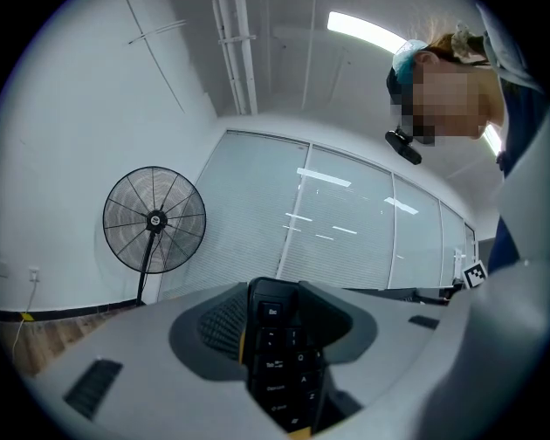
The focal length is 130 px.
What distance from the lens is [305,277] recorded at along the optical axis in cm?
97.5

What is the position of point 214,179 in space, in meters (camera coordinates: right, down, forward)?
(-0.545, -0.367, 1.097)

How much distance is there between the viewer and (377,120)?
1378mm

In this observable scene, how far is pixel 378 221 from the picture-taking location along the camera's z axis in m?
1.09

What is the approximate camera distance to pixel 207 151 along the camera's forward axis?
1.15 metres

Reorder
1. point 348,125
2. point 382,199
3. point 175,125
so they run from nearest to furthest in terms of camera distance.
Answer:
point 175,125 < point 382,199 < point 348,125

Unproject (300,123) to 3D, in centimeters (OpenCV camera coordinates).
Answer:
(28.4, -106.8, 125.4)

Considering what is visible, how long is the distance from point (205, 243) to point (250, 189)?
0.59 meters

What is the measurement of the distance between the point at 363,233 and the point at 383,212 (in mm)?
356

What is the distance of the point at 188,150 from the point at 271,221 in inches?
46.08

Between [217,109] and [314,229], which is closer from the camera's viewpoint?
[314,229]

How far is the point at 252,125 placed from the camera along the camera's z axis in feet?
4.02

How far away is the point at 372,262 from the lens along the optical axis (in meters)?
1.02

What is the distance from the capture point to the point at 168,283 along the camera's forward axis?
2.954 ft

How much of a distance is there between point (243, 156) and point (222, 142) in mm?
305

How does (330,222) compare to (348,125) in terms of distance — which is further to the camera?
(348,125)

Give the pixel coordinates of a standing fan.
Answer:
(154, 219)

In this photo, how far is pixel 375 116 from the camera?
1392 millimetres
